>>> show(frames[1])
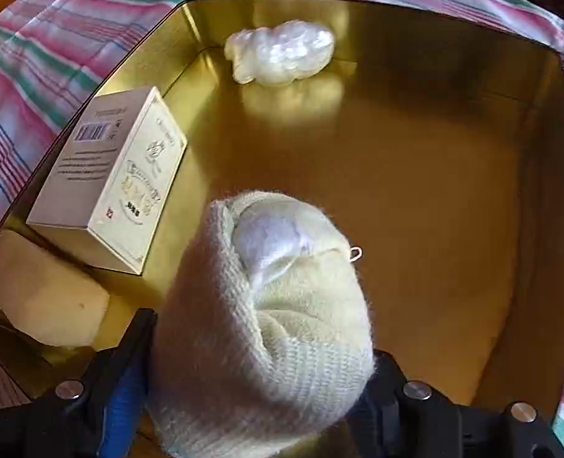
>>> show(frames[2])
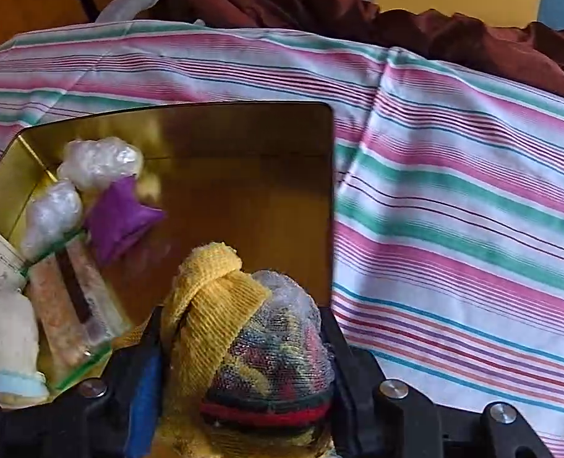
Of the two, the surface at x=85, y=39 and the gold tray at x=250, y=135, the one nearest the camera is the gold tray at x=250, y=135.
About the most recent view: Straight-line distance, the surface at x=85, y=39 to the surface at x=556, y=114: 60.9 cm.
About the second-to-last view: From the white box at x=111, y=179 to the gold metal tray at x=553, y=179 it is 22.5 cm.
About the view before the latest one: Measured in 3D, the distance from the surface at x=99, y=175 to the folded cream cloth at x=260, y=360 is 14.6 cm.
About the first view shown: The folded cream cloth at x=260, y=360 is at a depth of 6.6 cm.
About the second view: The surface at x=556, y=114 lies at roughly 27.7 cm from the camera.
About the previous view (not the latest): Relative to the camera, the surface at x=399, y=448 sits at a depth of 6.5 cm.
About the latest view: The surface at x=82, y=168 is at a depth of 25.8 cm.
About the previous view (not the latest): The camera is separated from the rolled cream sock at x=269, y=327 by 7.0 cm.
